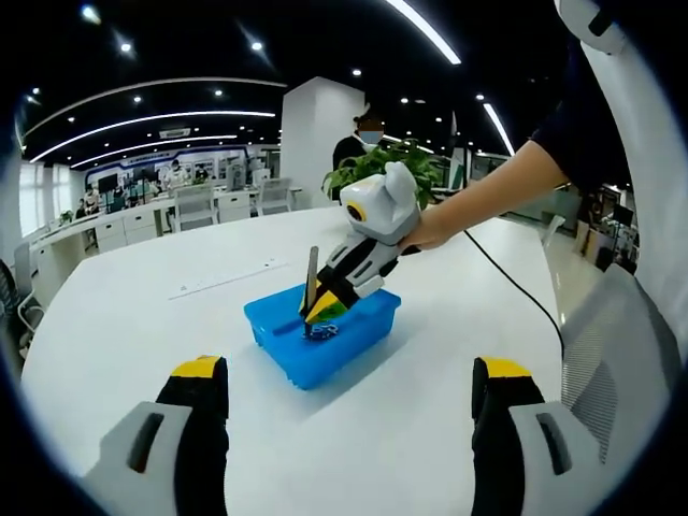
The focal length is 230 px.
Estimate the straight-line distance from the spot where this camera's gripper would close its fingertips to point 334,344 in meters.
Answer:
0.096

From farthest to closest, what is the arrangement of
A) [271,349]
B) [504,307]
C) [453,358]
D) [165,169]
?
1. [165,169]
2. [504,307]
3. [453,358]
4. [271,349]

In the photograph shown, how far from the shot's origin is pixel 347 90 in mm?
3022

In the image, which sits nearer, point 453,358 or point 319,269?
point 453,358

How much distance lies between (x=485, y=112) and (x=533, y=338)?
4.966 meters

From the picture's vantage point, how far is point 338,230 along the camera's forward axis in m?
0.813

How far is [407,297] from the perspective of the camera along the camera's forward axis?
1.280 ft

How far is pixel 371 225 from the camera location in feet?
0.787

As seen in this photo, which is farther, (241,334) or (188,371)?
(241,334)

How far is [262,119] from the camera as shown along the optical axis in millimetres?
4387

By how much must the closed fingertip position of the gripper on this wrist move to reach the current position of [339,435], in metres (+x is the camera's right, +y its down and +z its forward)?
(-0.012, 0.096, 0.038)

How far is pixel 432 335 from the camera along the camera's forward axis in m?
0.288

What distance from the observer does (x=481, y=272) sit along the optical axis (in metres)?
0.499

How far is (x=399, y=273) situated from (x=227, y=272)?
0.377 m

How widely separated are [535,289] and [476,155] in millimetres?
5690

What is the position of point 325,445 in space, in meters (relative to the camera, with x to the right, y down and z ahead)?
(-0.020, 0.158, 0.143)

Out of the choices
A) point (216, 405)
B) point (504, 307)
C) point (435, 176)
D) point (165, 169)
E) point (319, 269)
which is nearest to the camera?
point (216, 405)

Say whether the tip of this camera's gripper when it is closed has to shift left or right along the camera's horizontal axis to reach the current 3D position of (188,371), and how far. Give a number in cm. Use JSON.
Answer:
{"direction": "left", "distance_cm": 7.2}

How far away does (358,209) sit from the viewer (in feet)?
0.764

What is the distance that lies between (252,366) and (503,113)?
5202 millimetres

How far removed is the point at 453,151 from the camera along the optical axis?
5.993 feet

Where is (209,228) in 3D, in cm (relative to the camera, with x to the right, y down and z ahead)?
(-58.8, -12.9, 82.1)

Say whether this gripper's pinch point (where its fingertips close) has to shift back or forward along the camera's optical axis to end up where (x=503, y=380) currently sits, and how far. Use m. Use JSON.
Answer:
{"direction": "back", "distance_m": 0.046}

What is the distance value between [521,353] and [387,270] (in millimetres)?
236

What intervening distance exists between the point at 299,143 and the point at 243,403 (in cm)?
362.0

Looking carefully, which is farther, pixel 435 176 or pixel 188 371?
pixel 435 176

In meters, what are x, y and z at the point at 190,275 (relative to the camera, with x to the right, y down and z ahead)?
(-0.355, 0.038, 0.420)
